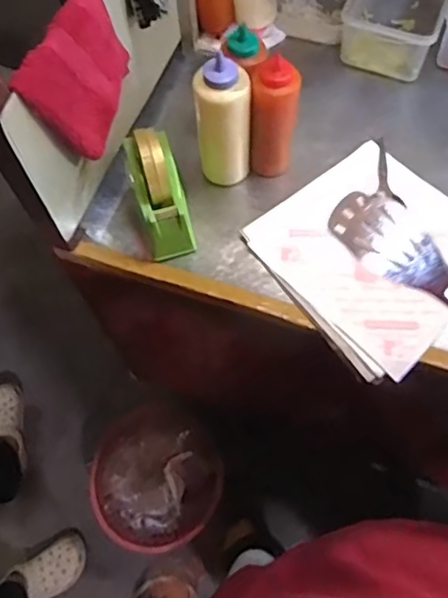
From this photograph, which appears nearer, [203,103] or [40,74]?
[40,74]

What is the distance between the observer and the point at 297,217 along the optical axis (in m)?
0.74

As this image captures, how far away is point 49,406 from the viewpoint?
1.73 metres

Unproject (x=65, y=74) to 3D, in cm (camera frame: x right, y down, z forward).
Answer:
(-16.5, -23.3, 54.7)

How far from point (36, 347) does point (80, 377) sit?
0.16m

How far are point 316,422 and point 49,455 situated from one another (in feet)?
2.59

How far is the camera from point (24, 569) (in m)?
1.43

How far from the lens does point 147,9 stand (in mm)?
638

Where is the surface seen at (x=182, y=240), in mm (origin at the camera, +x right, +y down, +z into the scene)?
(-52, -75, 690)

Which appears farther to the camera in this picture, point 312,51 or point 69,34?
point 312,51

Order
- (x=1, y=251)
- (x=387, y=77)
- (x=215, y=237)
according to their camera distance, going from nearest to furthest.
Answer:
1. (x=215, y=237)
2. (x=387, y=77)
3. (x=1, y=251)

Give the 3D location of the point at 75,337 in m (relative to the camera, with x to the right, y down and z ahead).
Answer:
(-0.462, 0.110, 1.774)

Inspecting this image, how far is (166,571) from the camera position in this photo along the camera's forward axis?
0.78 meters

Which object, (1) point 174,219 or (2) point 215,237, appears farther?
(2) point 215,237

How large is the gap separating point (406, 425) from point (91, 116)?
93.5 centimetres

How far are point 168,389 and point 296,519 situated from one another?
0.49 meters

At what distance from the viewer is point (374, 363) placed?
2.174 feet

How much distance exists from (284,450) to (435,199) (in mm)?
893

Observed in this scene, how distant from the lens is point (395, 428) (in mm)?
1239

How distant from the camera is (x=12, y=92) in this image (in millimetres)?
499

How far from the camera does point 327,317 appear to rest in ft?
2.25

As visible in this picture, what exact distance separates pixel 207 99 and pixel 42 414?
1.34 m

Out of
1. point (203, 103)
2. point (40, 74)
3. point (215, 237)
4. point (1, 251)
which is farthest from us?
point (1, 251)
